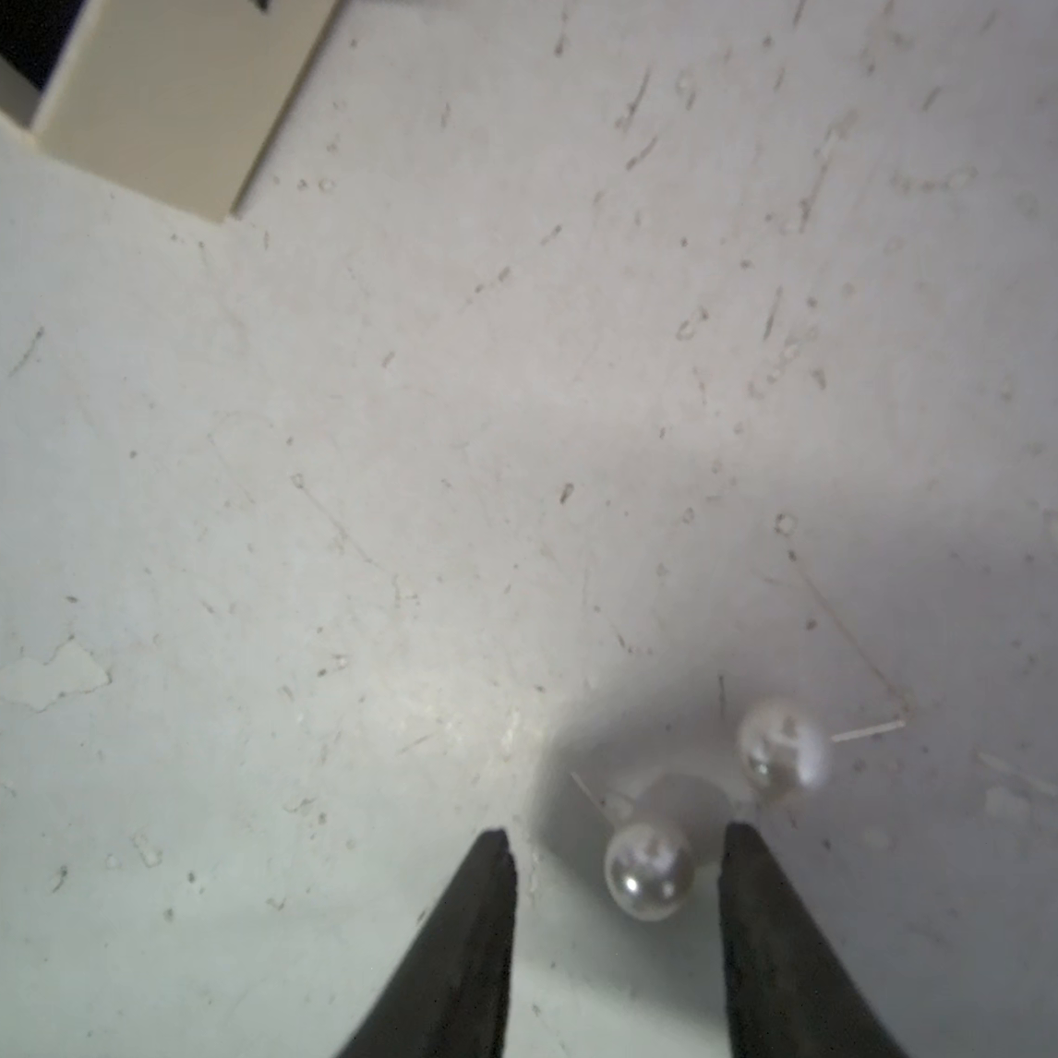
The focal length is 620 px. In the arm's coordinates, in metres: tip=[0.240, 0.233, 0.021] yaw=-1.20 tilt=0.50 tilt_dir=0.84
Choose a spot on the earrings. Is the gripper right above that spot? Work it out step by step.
Earrings: at (648, 871)
Where the gripper would land: (624, 846)
Offset right in the image: about 0.004 m
Offset up in the image: about -0.003 m
Image right, in the arm's axes = (cos(yaw), sin(yaw)) = (cos(-1.20), sin(-1.20)) = (0.362, -0.932)
Image up, in the arm's axes = (-sin(yaw), cos(yaw)) = (0.932, 0.362)
Move = offset right * image right + offset up * image up = 0.004 * (0.362, -0.932) + (-0.003) * (0.932, 0.362) = (-0.001, -0.005) m
New position = tip + move = (0.240, 0.233) + (-0.001, -0.005) = (0.239, 0.228) m
Length of the move = sqrt((-0.001)^2 + (-0.005)^2) = 0.005 m
Lined up (within 0.02 m)? 0.005 < 0.02, so yes
